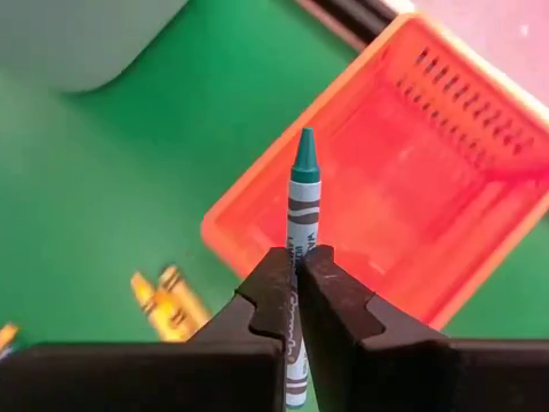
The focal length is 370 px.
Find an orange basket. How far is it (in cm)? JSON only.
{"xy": [448, 165], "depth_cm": 22.6}
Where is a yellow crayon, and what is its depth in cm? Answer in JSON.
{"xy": [172, 322], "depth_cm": 22.1}
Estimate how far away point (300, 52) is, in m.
0.241
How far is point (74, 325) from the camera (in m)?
0.228
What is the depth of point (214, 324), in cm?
6.4
